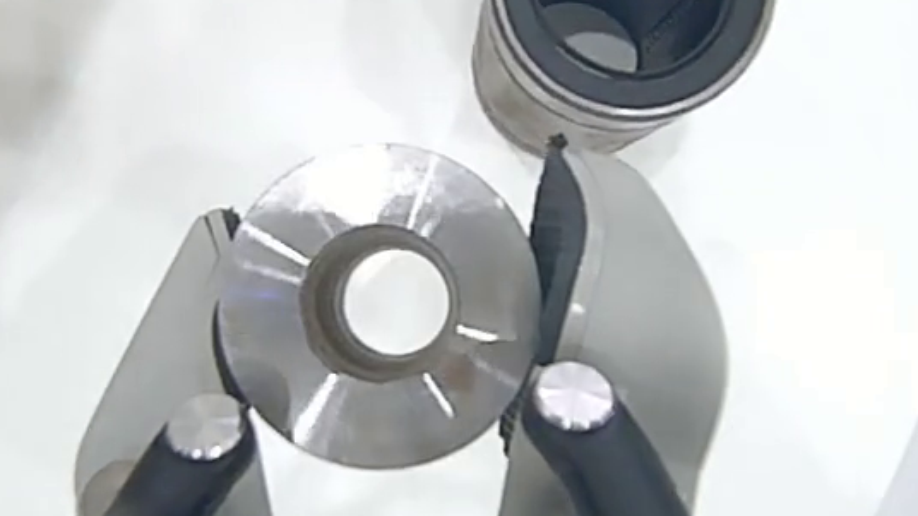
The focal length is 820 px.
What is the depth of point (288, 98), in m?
0.221
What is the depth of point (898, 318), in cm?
21.2
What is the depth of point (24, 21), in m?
0.224
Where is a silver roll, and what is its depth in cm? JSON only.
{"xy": [365, 403], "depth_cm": 10.3}
